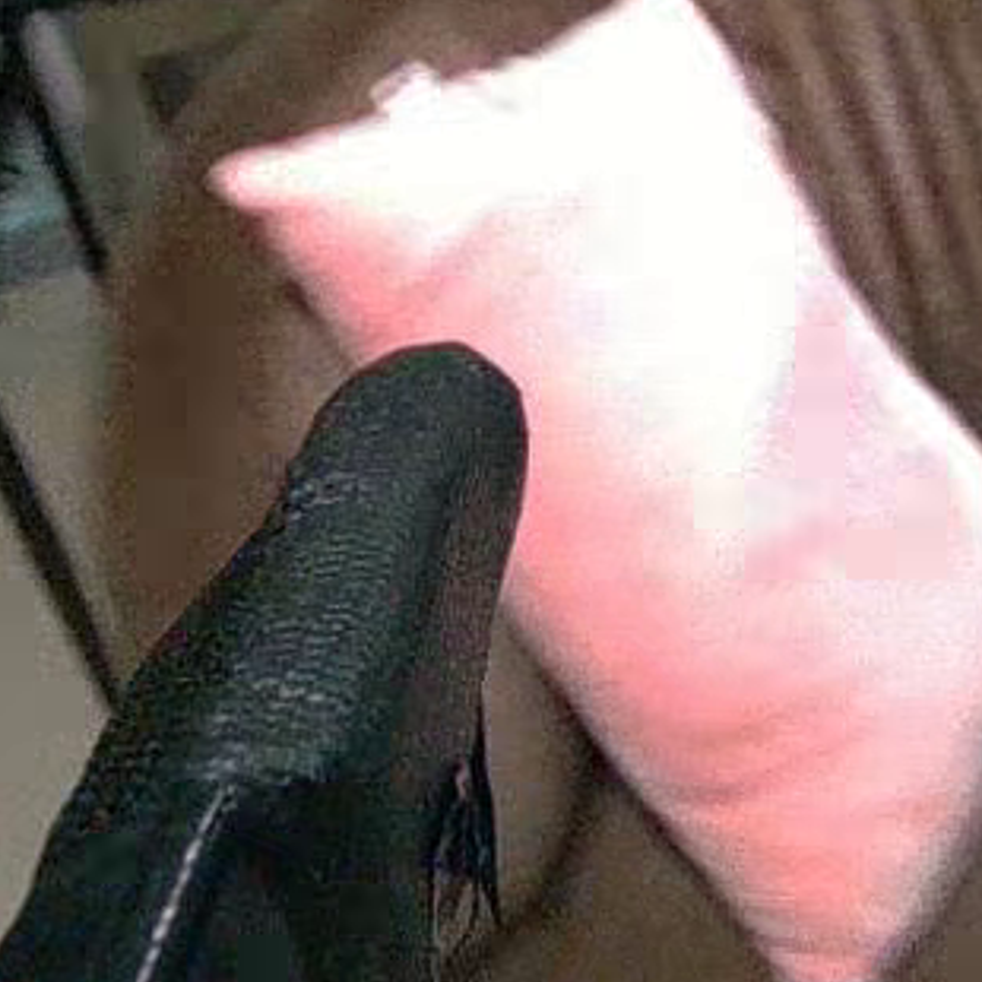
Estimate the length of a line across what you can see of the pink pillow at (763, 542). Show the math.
Real span ≈ 36.3 cm
Edge pixels: (449, 86), (965, 834)
Apparent span = sqrt((965 - 449)^2 + (834 - 86)^2) = 909 px
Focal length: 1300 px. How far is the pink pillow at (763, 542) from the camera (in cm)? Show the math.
Distance = focal length * real span / apparent span = 1300 * 36.3 / 909 = 51.9 cm
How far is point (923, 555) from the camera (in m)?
0.537
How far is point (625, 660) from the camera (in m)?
0.493
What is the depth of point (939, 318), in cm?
73.7
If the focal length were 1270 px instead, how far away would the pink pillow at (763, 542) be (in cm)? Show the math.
Distance = focal length * real span / apparent span = 1270 * 36.3 / 909 = 50.7 cm
